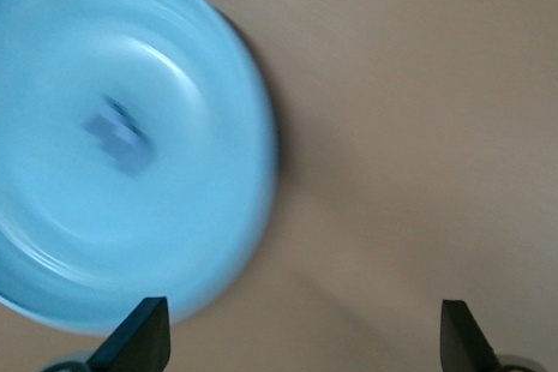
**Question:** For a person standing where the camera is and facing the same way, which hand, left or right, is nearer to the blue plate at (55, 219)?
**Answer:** left

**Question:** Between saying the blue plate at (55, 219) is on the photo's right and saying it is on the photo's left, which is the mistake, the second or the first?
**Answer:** the first

